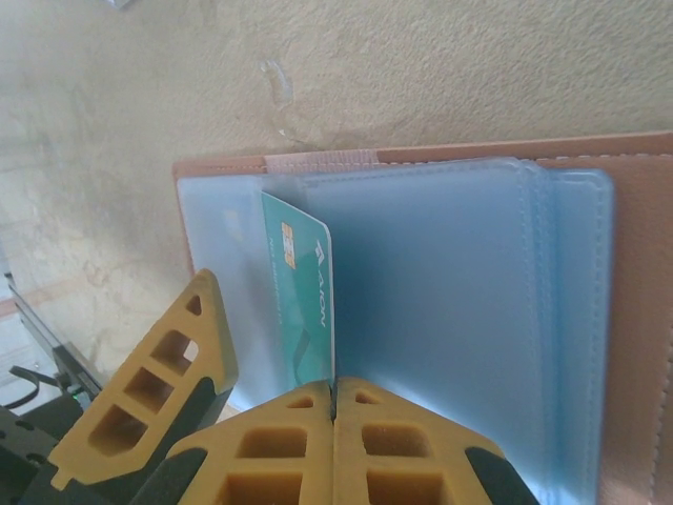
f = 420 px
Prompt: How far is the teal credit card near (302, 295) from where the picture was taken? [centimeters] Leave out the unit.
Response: 10.3

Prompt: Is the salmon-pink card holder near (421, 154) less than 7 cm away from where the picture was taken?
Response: no

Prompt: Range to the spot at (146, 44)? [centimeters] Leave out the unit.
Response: 15.3

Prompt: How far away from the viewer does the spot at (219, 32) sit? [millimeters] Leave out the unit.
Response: 124

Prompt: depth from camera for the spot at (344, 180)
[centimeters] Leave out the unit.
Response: 10.5

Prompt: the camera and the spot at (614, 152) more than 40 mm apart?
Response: yes

